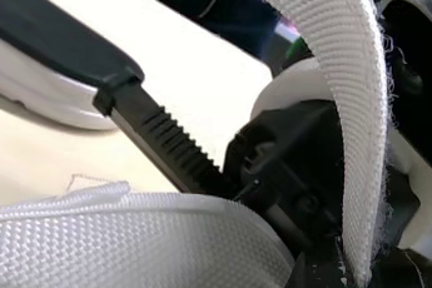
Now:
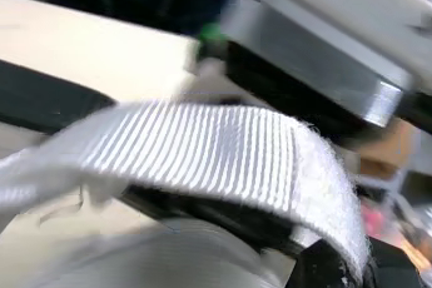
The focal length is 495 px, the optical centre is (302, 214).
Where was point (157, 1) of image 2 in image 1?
[200, 0]
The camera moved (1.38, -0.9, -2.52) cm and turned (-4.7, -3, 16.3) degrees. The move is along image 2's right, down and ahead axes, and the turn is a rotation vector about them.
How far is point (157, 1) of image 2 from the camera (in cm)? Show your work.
In image 1: (200, 0)
Lens distortion: small
Corrected for the turn = (200, 0) rotated by (4.7, 3, -16.3) degrees = (160, -11)
Parallax in y = -11 - 1 = -12 px
Pixels from centre = -11 - 214 = -225 px
Depth = (focal length * move down - pixels from centre * move ahead) / parallax = (495 * (-0.9) - (-225) * (-2.52)) / (-12) = (-445.5 - 567) / (-12) = -1012.5 / (-12) = 84.4 cm
